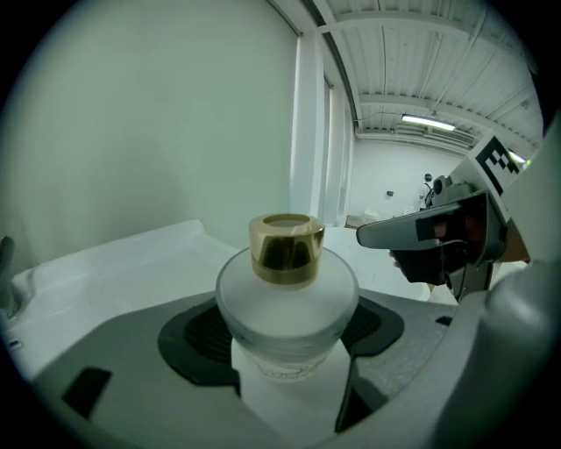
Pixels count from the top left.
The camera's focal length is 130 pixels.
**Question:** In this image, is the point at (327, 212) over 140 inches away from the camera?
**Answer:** No.

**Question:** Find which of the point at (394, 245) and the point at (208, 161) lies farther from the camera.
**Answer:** The point at (208, 161).

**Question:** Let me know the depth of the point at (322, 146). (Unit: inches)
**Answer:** 41.0 inches.

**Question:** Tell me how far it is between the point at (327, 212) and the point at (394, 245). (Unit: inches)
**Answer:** 81.2 inches.

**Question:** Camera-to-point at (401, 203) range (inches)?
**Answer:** 123.3 inches.

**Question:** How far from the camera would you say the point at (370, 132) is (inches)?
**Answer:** 114.0 inches.

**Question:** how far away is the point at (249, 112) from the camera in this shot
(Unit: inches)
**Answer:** 21.8 inches.

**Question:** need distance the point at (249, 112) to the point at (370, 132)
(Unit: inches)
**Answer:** 160.9 inches.

